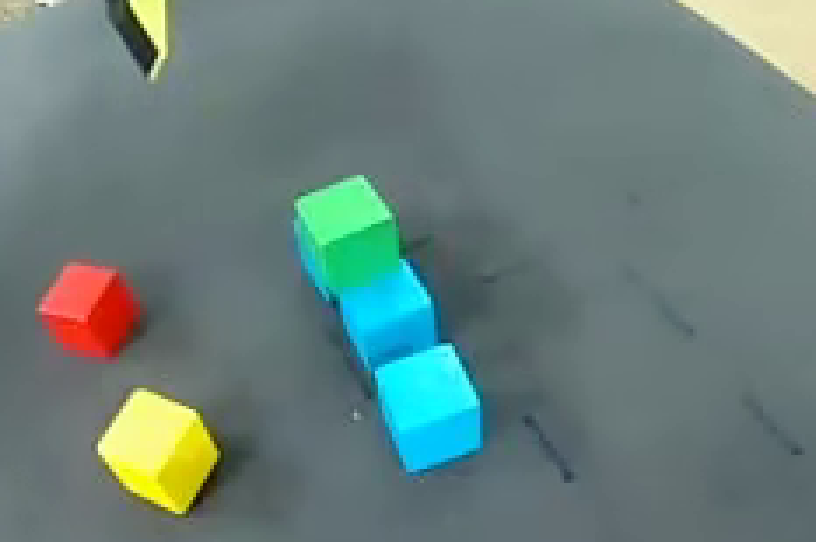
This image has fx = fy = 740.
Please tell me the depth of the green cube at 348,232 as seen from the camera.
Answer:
265 millimeters, roughly.
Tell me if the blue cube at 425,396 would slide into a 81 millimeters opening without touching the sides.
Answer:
Yes.
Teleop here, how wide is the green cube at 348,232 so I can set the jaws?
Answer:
Just about 35 millimeters.
